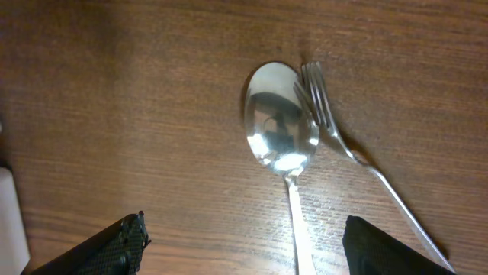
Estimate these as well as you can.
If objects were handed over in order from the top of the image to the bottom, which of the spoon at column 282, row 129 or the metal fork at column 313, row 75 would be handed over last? the spoon
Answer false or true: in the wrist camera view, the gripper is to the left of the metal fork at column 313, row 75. true
